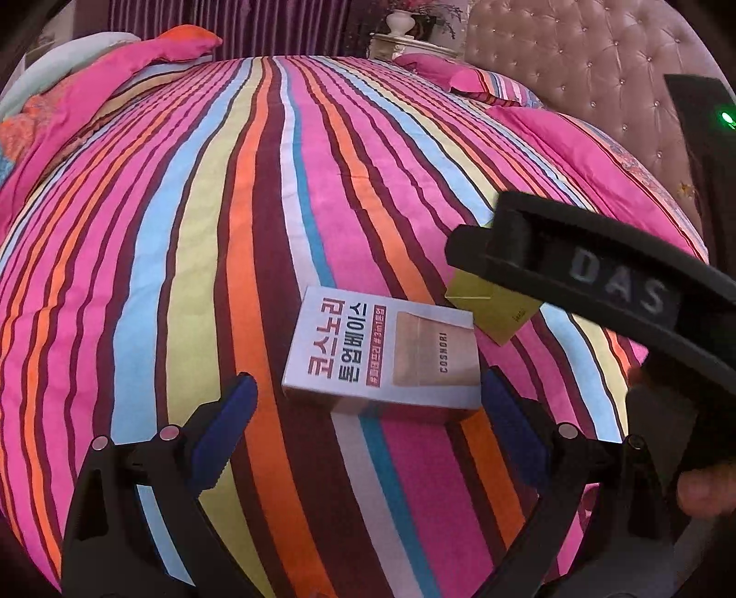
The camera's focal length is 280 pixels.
pixel x=341, y=354 depth (from camera):
103 millimetres.
depth reading for the striped bedspread near x=184, y=207:
172 millimetres.
pixel x=449, y=114 depth value:
438 millimetres.
depth order pixel x=376, y=416 vs pixel x=501, y=411 - farther:
Pixel x=376, y=416.
depth of pixel x=361, y=203:
204 millimetres.
